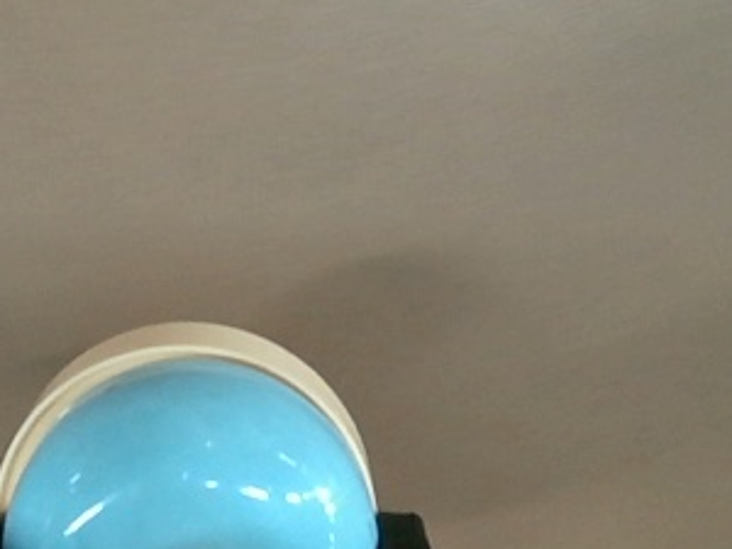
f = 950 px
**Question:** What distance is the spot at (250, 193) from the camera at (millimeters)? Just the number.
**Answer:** 214

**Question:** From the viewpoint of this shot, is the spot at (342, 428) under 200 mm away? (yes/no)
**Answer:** yes

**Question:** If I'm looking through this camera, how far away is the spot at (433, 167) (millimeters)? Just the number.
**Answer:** 217

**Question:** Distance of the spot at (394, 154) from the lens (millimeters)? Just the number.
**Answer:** 216

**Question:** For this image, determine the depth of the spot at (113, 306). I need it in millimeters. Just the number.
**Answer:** 214

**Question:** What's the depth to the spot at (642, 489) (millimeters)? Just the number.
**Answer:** 234

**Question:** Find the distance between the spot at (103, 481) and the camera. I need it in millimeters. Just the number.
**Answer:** 121

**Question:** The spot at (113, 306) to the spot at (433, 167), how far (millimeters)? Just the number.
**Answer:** 80

